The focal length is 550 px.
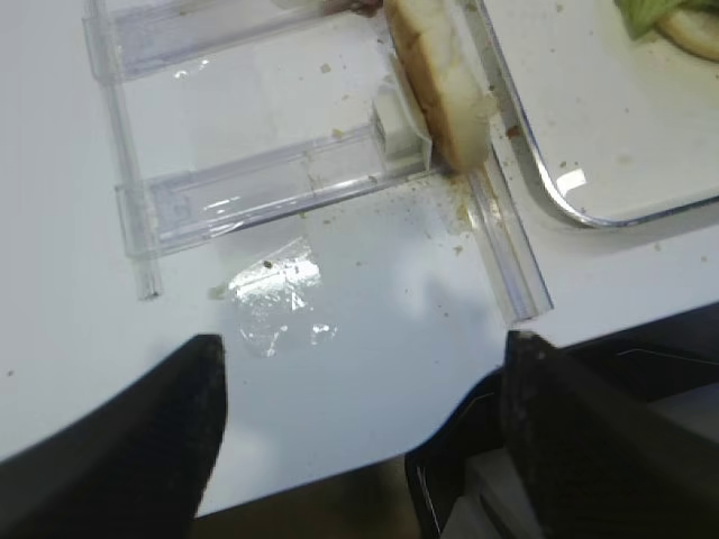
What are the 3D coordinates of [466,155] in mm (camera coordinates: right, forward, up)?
(42, 218, 35)

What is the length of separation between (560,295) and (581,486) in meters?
0.185

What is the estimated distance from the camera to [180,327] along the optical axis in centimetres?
26.6

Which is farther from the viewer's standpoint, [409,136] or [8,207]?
[8,207]

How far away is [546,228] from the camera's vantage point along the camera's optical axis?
268 millimetres

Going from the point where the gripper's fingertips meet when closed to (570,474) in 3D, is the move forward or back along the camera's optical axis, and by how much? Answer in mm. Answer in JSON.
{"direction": "back", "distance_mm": 31}

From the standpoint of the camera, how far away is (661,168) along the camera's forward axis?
26.9 centimetres

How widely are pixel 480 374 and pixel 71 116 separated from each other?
9.80 inches

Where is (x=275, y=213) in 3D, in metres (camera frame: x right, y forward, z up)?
(-0.043, 0.277, 0.015)

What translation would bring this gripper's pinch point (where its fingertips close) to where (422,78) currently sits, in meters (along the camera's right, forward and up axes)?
(0.023, 0.089, 0.091)

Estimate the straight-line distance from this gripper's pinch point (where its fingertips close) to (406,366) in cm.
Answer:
14.0

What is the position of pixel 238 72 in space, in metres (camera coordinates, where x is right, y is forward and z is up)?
(-0.066, 0.296, 0.091)

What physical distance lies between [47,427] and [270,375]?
0.348 ft

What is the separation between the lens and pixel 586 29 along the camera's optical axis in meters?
0.287

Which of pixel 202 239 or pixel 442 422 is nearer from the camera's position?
pixel 442 422

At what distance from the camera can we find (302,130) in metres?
0.286

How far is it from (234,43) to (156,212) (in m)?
0.101

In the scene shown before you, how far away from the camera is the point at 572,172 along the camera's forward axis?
271 mm

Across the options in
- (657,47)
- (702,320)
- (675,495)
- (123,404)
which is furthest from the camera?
(657,47)

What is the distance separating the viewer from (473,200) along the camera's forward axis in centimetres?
27.2

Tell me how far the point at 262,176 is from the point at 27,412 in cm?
15.7

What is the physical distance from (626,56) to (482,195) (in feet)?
0.341

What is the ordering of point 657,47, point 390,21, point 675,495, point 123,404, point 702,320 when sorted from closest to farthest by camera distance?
1. point 675,495
2. point 123,404
3. point 390,21
4. point 702,320
5. point 657,47

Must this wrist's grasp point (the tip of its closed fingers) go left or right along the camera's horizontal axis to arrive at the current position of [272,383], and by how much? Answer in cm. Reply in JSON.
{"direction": "left", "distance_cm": 4.2}

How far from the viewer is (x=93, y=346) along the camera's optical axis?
266 mm

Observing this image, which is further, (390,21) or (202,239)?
(202,239)

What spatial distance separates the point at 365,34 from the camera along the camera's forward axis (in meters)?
0.297
